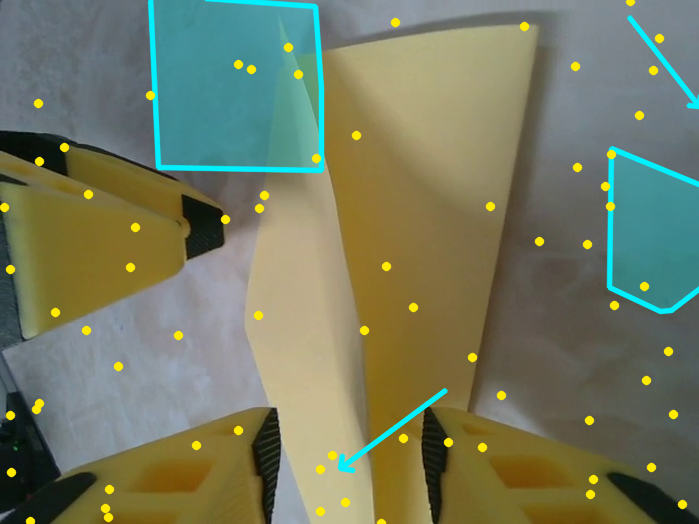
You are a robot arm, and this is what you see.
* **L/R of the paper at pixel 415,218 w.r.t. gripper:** Right
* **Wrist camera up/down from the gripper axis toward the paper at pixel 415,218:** Up
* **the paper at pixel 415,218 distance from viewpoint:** 11.9cm
